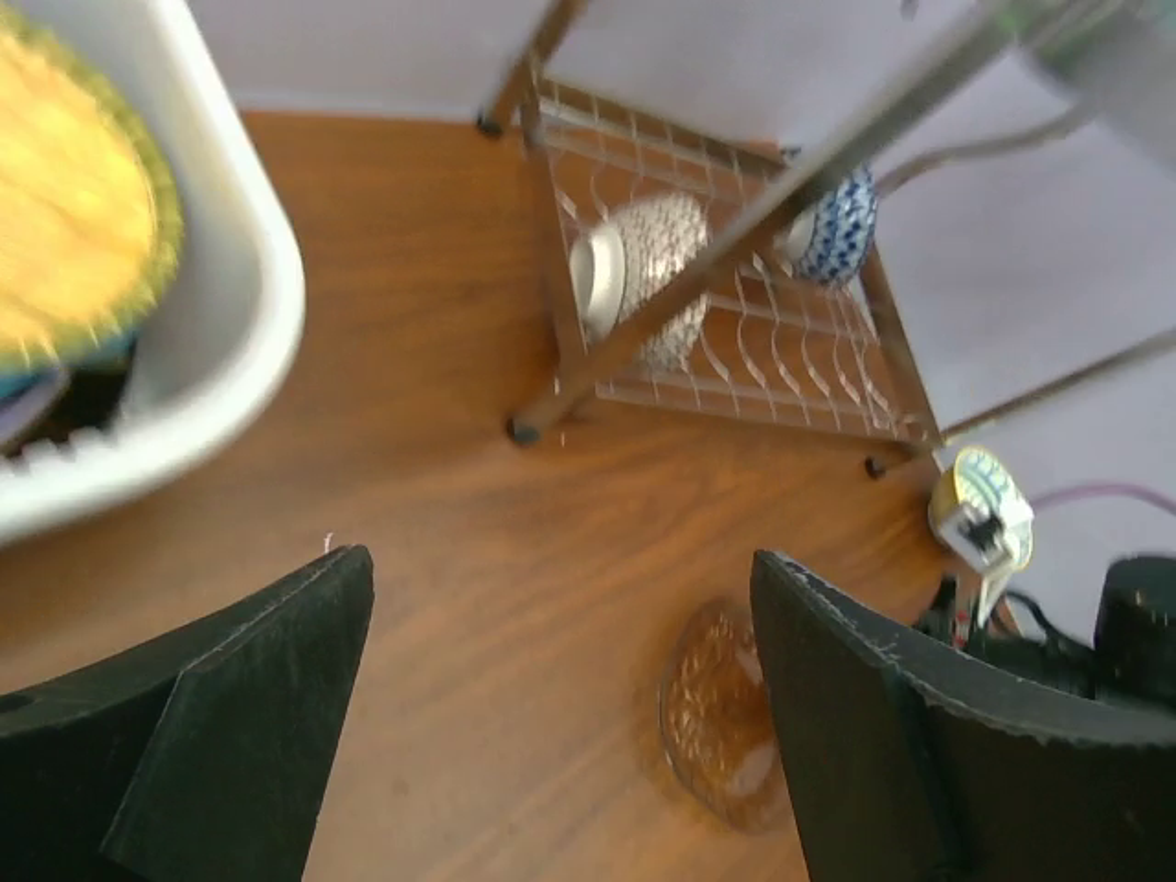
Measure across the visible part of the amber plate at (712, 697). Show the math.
True size ≈ 14.1 cm
Edges: (693, 614), (738, 830)
Size in the image = √((738 - 693)² + (830 - 614)²) = 221 px
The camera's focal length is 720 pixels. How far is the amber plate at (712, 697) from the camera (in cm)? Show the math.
Depth = focal length × true size / size in the image = 720 × 14.1 / 221 = 45.9 cm
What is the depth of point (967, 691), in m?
0.08
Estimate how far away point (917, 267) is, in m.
0.79
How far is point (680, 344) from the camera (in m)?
0.45
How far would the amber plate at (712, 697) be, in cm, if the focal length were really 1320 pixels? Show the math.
Depth = focal length × true size / size in the image = 1320 × 14.1 / 221 = 84.2 cm
